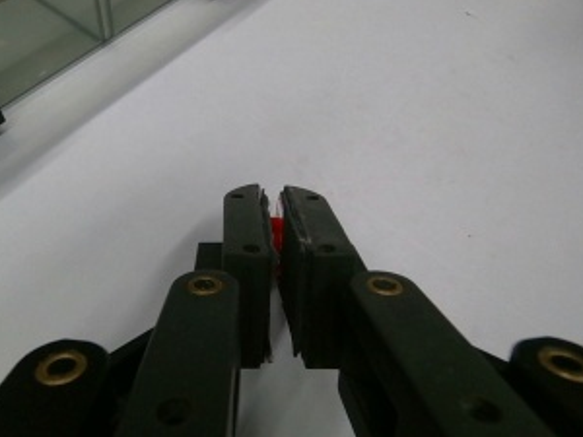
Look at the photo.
Check the photo: how much farther is the spot at pixel x=284, y=28 than the spot at pixel x=500, y=331? 4.4 cm
Depth of the spot at pixel x=185, y=313 from the viewer? 6.3 cm
So which is further, the spot at pixel x=53, y=47 or the spot at pixel x=335, y=237? The spot at pixel x=53, y=47
Say which is nearer to the lens: the spot at pixel x=331, y=329 or the spot at pixel x=479, y=107. The spot at pixel x=331, y=329
